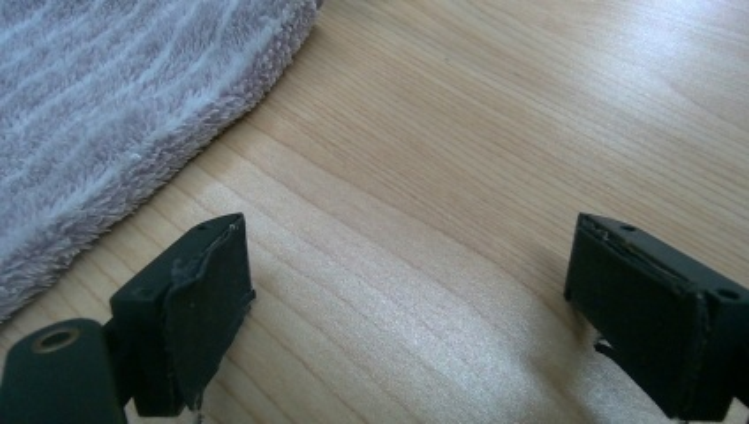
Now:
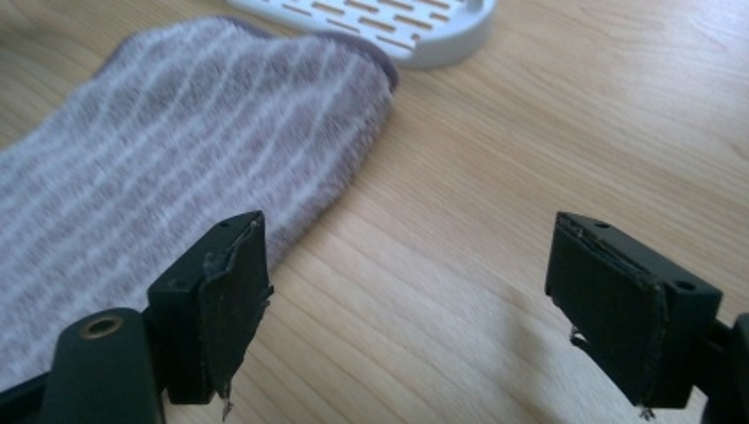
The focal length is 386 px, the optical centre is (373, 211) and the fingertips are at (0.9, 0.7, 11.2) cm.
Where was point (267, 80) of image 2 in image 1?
out of view
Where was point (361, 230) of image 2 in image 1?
[273, 152]
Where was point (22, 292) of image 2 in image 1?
out of view
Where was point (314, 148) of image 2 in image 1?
[219, 50]
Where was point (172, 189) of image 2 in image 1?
[35, 92]
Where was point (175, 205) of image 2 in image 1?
[37, 110]
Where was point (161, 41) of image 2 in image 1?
out of view
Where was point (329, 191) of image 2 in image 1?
[233, 100]
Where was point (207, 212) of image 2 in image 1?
[78, 118]
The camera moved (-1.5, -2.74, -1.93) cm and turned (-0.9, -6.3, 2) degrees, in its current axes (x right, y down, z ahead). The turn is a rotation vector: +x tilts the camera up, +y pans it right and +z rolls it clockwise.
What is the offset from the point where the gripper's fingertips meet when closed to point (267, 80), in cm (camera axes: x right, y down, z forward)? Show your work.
Match in image 1: out of view, so can't triangulate
Estimated depth ~ 16.2 cm
Right of the camera = (x - centre x) * depth / focal length = (267 - 373) * 16.2 / 386 = -4.4 cm
Down from the camera = (y - centre y) * depth / focal length = (80 - 211) * 16.2 / 386 = -5.5 cm
Offset = (right, down, depth) - fingertips = (-4.4, -5.5, 16.2) - (0.9, 0.7, 11.2) = (-5.3, -6.2, 5.0) cm
Is that point where the fingertips would close? no
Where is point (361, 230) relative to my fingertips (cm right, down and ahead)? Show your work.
Match in image 1: (273, 152)
Lens distortion: small
Corrected for the turn = (273, 152) rotated by (0.9, 6.3, -2) degrees = (315, 150)
Disparity in y = 150 - 230 = -80 px
Pixels from centre = 150 - 211 = -61 px
Depth = (focal length * move down - pixels from centre * move ahead) / disparity = (386 * (-2.74) - (-61) * (-1.93)) / (-80) = (-1057.64 - 117.73) / (-80) = -1175.37 / (-80) = 14.7 cm
Right of the camera = (x - centre x) * depth / focal length = (361 - 373) * 14.7 / 386 = -0.5 cm
Down from the camera = (y - centre y) * depth / focal length = (230 - 211) * 14.7 / 386 = 0.7 cm
Offset = (right, down, depth) - fingertips = (-0.5, 0.7, 14.7) - (0.9, 0.7, 11.2) = (-1.4, 0.0, 3.5) cm
Is that point where the fingertips would close? no
